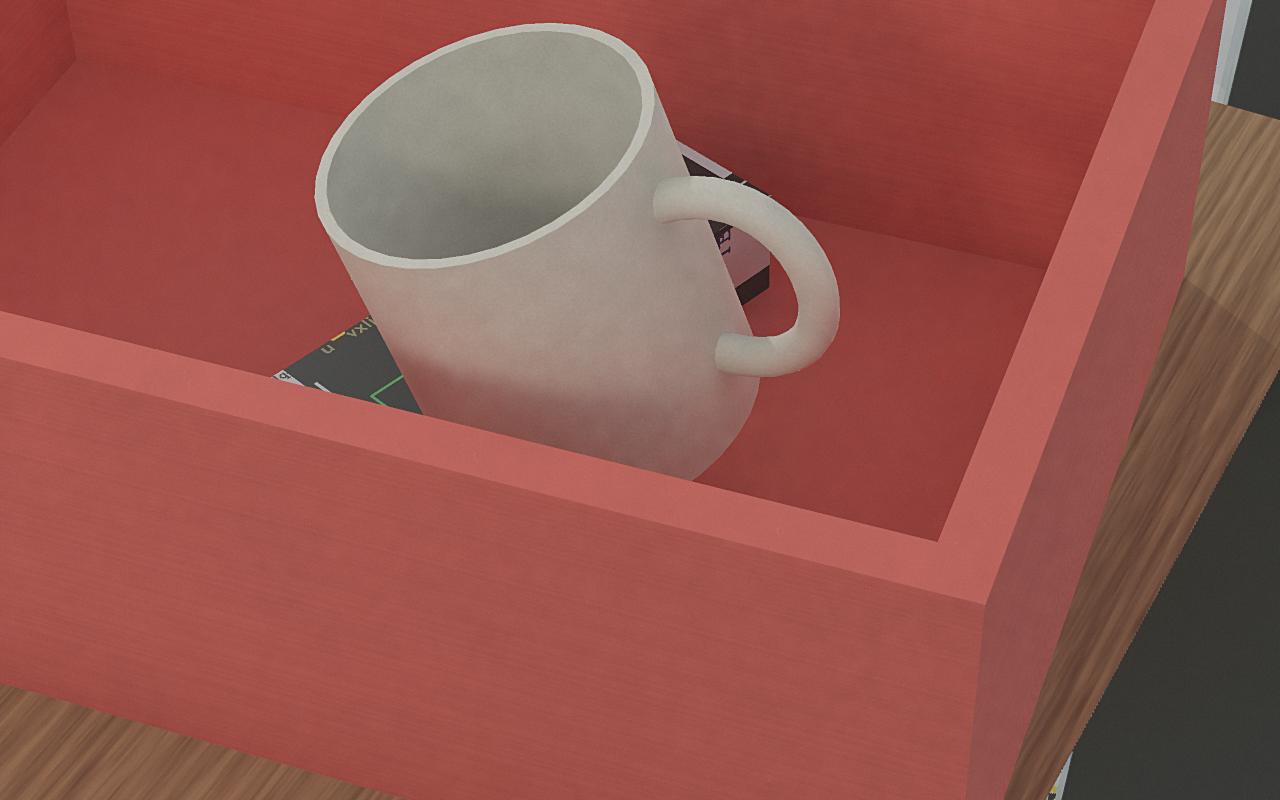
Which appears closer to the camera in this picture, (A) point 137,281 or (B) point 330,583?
(B) point 330,583

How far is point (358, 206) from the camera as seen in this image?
0.674m

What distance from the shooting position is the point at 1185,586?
5.557 feet

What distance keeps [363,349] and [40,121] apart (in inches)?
7.73

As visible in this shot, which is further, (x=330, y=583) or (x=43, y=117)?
(x=43, y=117)

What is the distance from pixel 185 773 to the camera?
0.685 metres

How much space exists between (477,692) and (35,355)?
127 mm

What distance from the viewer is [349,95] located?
871 millimetres

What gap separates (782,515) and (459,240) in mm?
165

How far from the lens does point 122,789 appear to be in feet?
2.235

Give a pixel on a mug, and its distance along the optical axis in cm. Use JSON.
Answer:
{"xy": [580, 292], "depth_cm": 63.0}

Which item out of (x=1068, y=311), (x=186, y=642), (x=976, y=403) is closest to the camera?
(x=1068, y=311)

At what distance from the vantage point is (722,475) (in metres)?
0.756

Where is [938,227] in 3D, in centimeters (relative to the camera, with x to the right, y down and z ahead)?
(8.9, -5.2, 82.2)

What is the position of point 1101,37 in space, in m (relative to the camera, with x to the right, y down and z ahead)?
(0.127, -0.100, 0.757)

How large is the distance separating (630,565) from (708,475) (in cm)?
16.7

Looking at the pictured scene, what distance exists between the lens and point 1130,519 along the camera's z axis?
74.5 centimetres

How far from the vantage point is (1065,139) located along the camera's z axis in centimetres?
78.4
